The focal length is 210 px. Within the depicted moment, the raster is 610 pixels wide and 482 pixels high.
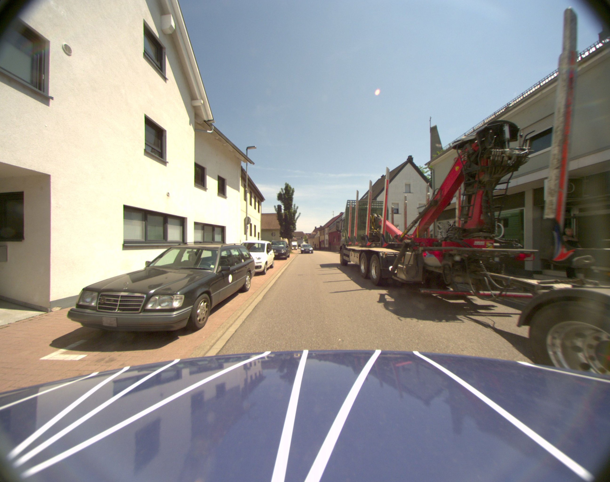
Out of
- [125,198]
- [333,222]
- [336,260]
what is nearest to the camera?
[125,198]

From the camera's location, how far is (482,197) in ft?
19.1

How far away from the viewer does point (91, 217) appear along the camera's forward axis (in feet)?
16.3

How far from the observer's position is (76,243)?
183 inches

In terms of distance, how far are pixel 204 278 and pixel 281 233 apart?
2615 centimetres

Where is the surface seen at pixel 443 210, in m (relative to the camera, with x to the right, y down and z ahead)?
(3.61, -0.87, 5.64)

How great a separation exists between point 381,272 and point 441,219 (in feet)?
7.28

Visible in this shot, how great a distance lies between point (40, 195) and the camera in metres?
4.08

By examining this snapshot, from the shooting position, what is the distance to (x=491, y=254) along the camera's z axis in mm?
3925

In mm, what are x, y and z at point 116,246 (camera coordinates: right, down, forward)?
(-4949, 83, 5579)

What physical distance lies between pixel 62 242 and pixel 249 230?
44.6 feet

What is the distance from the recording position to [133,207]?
241 inches

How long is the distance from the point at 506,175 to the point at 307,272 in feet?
28.9

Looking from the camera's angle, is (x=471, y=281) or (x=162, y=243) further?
(x=162, y=243)

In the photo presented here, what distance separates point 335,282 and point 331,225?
4923 centimetres

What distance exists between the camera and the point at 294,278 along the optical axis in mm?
9905

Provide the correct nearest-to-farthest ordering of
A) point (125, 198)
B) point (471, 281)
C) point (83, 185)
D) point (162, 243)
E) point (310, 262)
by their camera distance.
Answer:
point (471, 281) < point (83, 185) < point (125, 198) < point (162, 243) < point (310, 262)

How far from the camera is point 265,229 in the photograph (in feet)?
117

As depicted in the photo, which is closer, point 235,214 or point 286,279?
point 286,279

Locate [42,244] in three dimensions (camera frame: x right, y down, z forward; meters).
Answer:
(-5.06, 0.02, 4.10)

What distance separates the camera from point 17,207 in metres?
4.66

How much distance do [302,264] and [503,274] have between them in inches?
489

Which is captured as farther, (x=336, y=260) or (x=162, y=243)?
(x=336, y=260)
